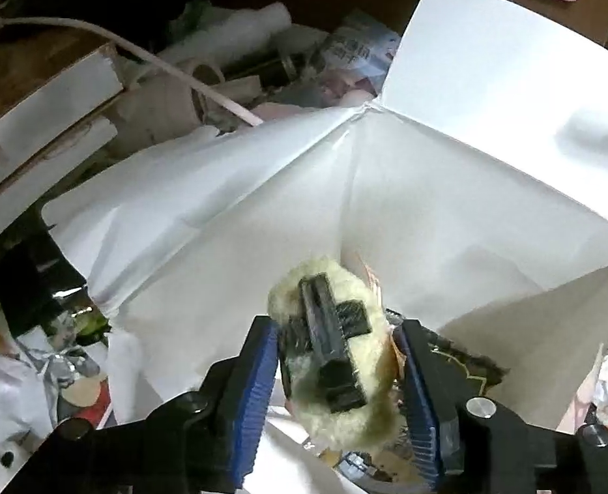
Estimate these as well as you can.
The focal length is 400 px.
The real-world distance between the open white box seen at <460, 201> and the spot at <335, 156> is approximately 0.07 m.
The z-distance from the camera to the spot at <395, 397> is 0.11 m.
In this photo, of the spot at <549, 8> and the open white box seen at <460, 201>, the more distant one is the spot at <549, 8>.
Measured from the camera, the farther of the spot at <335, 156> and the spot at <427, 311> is the spot at <427, 311>.
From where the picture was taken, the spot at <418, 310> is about 0.27 m away.
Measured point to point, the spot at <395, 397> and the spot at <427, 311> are 0.17 m apart.
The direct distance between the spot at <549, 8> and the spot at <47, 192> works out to 0.47 m.
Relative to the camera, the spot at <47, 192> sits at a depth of 0.24 m.
